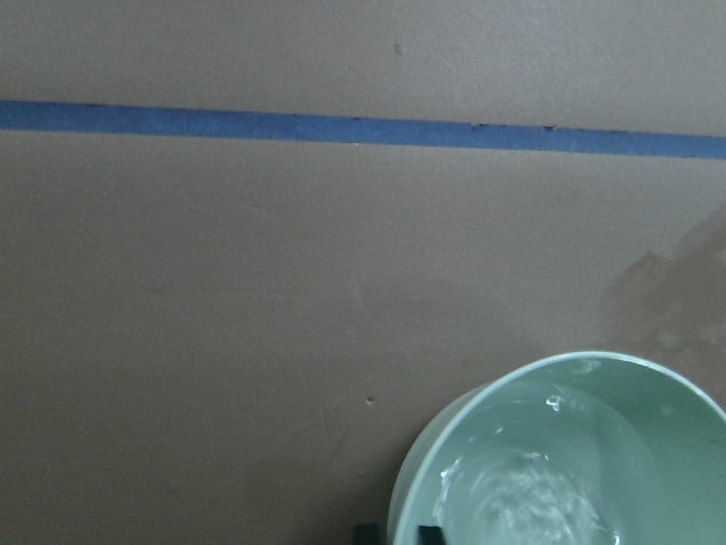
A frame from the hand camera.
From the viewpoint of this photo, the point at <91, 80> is 17.6cm away.
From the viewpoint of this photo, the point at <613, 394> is 18.0cm away.
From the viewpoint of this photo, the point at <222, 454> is 17.1cm away.
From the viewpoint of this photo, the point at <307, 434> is 17.7cm away.
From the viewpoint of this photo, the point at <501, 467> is 18.1cm away.
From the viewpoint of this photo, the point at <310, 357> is 18.0cm away.
